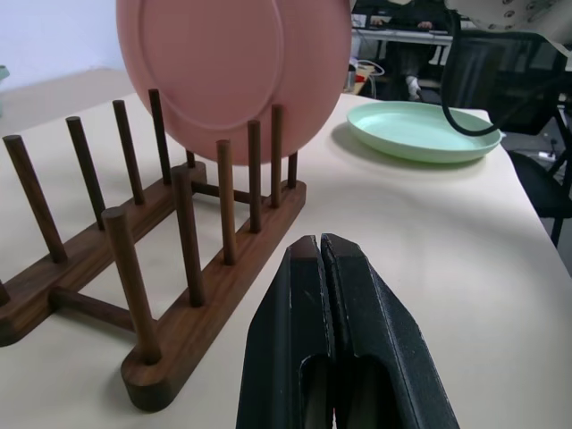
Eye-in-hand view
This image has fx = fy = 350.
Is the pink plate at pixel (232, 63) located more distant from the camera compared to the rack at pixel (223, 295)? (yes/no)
Yes.
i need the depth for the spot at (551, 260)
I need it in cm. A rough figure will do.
Approximately 27 centimeters.
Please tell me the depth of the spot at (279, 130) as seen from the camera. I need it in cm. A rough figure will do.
It's about 25 centimeters away.
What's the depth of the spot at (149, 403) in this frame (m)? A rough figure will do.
Close to 0.16 meters.
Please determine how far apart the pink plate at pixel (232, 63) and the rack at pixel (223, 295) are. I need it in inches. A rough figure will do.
Roughly 6 inches in a straight line.
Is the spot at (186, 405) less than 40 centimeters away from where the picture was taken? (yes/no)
Yes.
